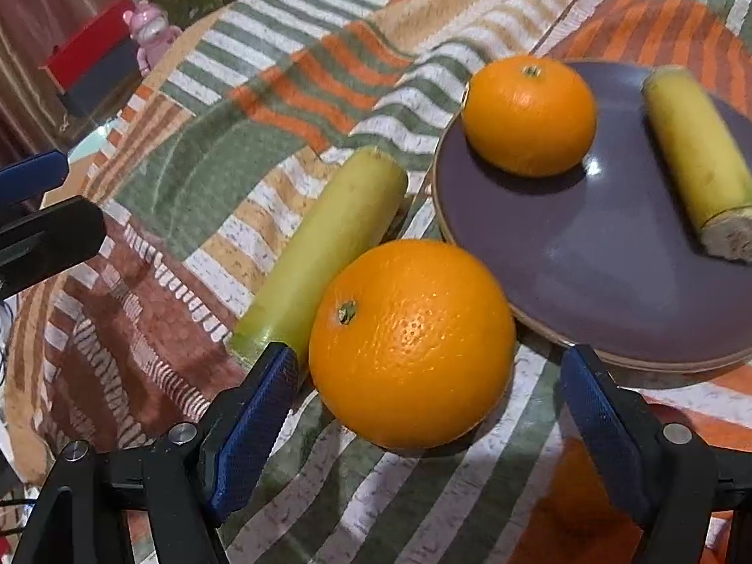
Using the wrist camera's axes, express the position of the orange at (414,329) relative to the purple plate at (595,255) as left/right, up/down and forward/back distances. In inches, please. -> 3 inches left, 1 inch down, 2 inches back
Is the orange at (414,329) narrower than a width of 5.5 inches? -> yes
